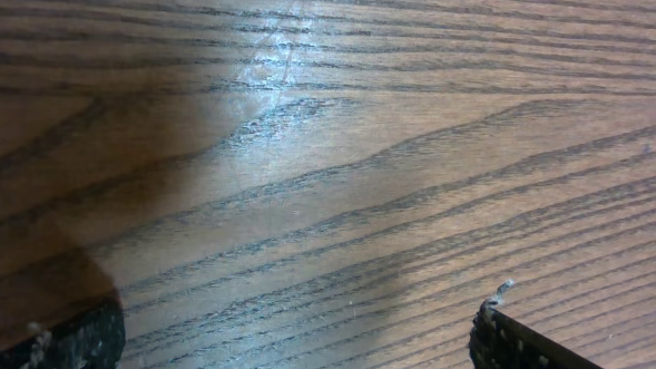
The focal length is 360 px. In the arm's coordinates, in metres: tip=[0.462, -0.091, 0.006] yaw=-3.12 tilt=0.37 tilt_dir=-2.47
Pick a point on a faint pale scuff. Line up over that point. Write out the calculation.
Faint pale scuff: at (272, 60)
Where the gripper would land: (281, 293)
Offset right in the picture ≈ -0.004 m
Offset up in the picture ≈ 0.066 m
Picture right, in the arm's axes = (cos(yaw), sin(yaw)) = (cos(-3.12), sin(-3.12)) = (-1.000, -0.022)
Picture up, in the arm's axes = (-sin(yaw), cos(yaw)) = (0.022, -1.000)
Move = offset right * picture right + offset up * picture up = -0.004 * (-1.000, -0.022) + 0.066 * (0.022, -1.000) = (0.005, -0.066) m
New position = tip + move = (0.462, -0.091) + (0.005, -0.066) = (0.467, -0.157) m
Length of the move = sqrt(0.005^2 + (-0.066)^2) = 0.066 m
Lined up to begin with (within 0.02 m)? 0.066 >= 0.02, so no
